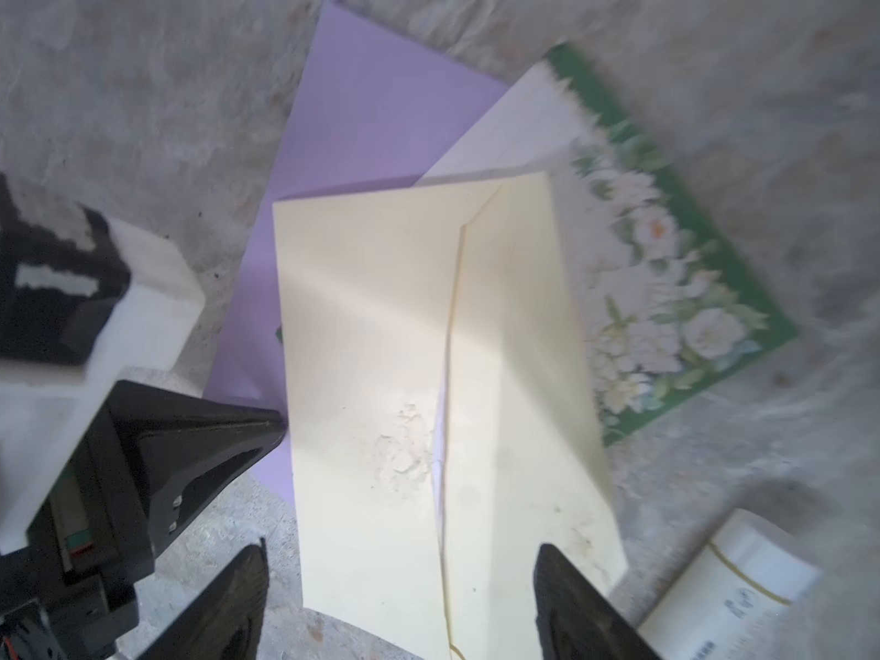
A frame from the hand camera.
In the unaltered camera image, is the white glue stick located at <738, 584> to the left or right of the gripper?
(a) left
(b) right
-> (b)
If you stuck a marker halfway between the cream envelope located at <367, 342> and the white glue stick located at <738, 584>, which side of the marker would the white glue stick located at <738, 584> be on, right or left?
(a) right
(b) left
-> (a)
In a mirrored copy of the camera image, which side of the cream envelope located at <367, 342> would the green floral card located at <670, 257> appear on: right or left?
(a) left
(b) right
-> (a)
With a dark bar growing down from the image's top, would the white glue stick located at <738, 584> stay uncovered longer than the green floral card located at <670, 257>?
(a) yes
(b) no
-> (a)
